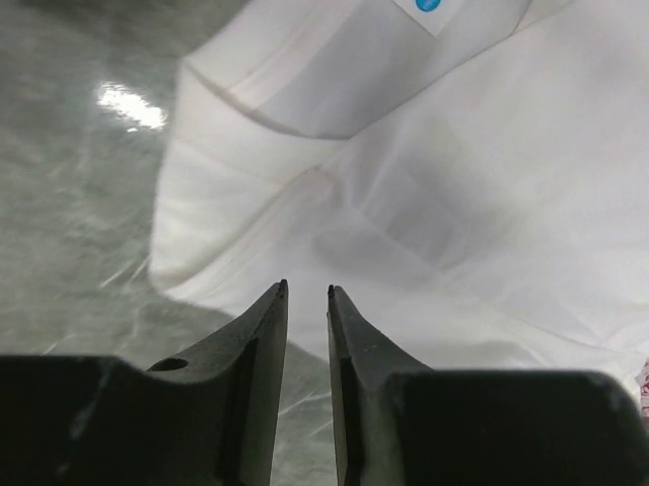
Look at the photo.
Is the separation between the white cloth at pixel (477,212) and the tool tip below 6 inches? Yes.
